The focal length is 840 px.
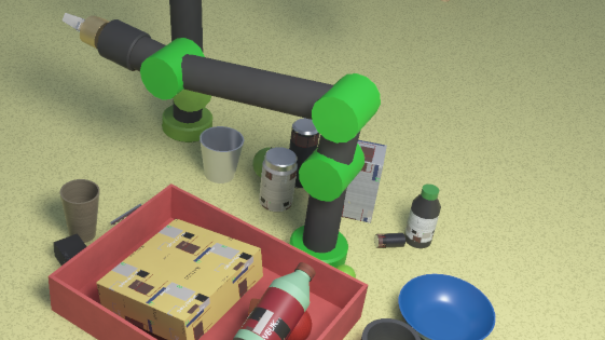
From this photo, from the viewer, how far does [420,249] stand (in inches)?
60.50

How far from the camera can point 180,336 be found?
1238mm

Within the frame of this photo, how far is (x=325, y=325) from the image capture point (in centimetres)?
135.8

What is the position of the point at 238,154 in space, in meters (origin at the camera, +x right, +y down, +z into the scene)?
(-0.121, -0.029, 1.596)

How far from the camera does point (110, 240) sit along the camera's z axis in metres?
1.375

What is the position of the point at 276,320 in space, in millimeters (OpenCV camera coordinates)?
(-37, 215, 1207)

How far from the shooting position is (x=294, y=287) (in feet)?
4.052

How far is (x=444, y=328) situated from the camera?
1.383 meters

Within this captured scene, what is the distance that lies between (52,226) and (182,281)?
0.324 m

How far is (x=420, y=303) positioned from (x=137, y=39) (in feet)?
2.131

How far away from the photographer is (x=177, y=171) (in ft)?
5.375

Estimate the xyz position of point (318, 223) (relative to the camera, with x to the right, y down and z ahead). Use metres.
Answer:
(0.027, 0.090, 1.409)

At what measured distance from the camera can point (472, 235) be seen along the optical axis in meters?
1.586

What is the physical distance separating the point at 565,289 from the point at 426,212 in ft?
0.906

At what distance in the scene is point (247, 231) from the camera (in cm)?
142.7
